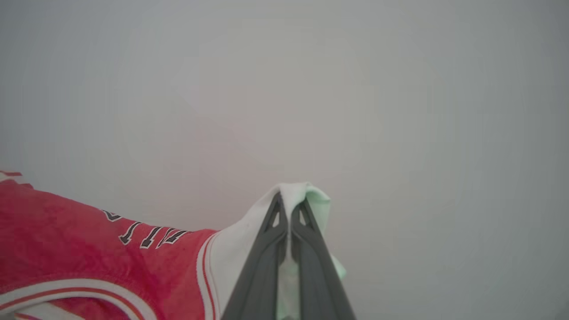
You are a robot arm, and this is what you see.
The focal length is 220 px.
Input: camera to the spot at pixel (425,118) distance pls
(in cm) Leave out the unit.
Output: 29.7
